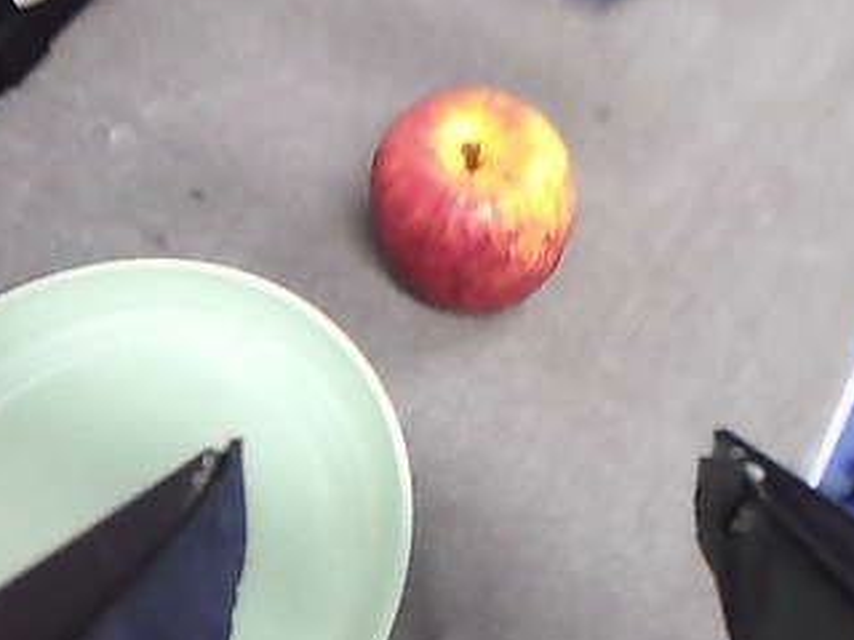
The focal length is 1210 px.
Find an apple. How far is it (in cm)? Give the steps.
Position in the image: (471, 164)
Opposite edges: (473, 86), (473, 310)
Size in pixels = 310 - 86 = 224 px
True size ≈ 7.8 cm
Distance = focal length * true size / size in pixels = 1210 * 7.8 / 224 = 42.1 cm
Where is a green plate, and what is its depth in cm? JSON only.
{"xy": [78, 388], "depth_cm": 43.7}
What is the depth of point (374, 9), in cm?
52.4
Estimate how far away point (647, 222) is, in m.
0.461
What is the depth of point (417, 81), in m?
0.503
